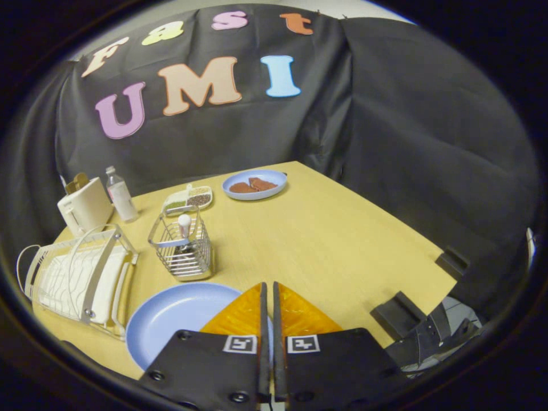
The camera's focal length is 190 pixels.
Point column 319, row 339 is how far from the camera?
~2.3 in
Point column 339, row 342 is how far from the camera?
~2.2 in
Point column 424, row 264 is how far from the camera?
~10.1 in
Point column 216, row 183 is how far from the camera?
~26.5 in
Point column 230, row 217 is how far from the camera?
~18.0 in
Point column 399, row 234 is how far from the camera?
~13.5 in
